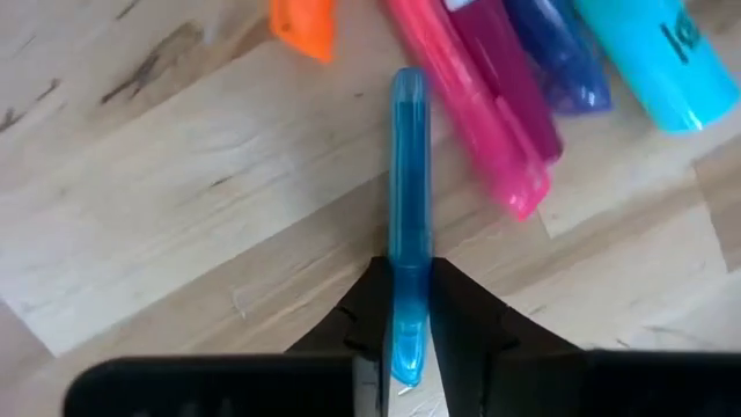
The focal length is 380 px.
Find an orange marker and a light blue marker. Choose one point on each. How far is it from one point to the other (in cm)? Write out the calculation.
Orange marker: pixel (302, 17), depth ~ 8.5 cm
Light blue marker: pixel (410, 221), depth ~ 10.0 cm
Difference across the image ~ 5.3 cm
Depth difference = 10.0 - 8.5 = 1.5 cm
Distance = sqrt(difference across the image**2 + depth difference**2) = sqrt(5.3**2 + 1.5**2) = 5.5 cm
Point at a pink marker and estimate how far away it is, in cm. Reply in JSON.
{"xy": [507, 161], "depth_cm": 9.8}
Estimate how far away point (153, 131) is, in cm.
9.6
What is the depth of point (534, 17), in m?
0.09
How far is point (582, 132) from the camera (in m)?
0.11
